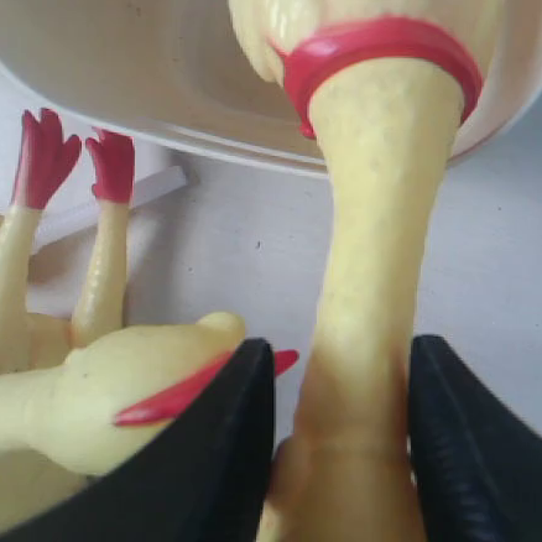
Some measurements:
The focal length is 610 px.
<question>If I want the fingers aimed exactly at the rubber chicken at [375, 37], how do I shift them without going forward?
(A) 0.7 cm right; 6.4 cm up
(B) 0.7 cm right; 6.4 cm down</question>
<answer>A</answer>
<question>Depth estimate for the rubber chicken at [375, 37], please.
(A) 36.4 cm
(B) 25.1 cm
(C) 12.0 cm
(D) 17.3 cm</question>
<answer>C</answer>
